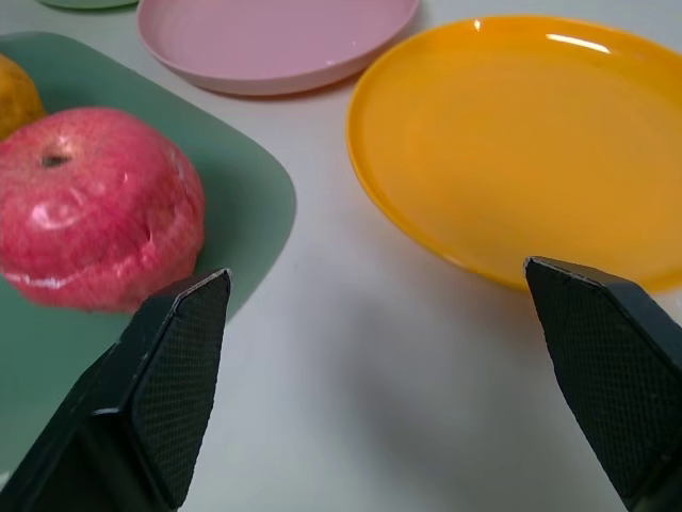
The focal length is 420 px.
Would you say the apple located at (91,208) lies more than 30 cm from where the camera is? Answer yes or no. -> No
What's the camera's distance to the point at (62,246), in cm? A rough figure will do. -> 13 cm
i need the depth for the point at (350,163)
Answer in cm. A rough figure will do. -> 24 cm
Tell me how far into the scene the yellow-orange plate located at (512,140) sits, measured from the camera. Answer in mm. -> 235 mm
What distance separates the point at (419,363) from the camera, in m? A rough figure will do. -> 0.17 m
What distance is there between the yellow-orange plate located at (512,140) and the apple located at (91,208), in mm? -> 210 mm
